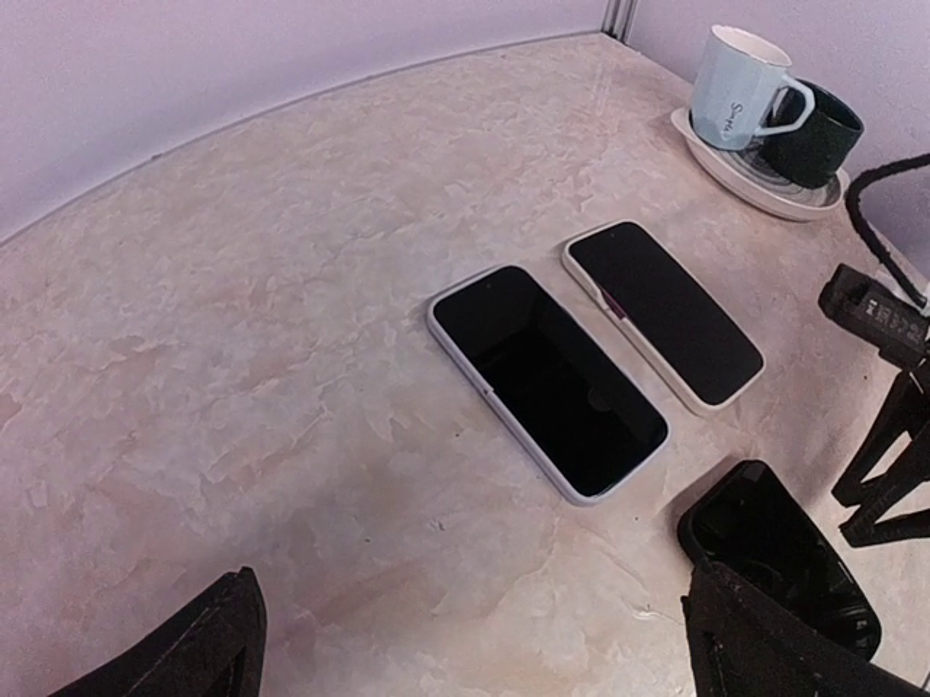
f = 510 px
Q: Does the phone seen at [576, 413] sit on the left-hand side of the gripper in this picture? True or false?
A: false
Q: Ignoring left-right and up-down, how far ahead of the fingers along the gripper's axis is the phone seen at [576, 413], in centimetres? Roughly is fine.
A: 17
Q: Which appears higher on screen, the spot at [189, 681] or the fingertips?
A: the fingertips
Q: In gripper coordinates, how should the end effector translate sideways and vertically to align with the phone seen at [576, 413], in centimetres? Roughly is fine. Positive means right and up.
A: 6, -6
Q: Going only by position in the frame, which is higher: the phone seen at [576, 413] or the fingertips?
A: the phone seen at [576, 413]
